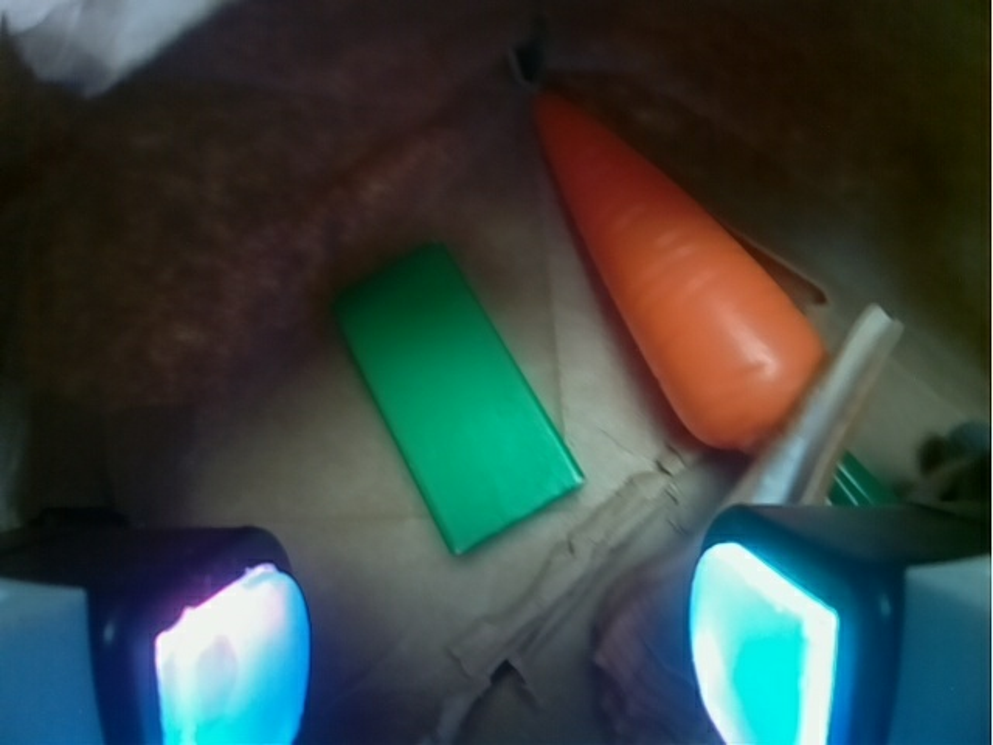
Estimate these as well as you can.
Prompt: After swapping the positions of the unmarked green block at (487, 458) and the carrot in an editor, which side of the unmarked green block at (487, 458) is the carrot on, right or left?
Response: Left

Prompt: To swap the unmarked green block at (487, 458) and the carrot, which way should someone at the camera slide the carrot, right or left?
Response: Left

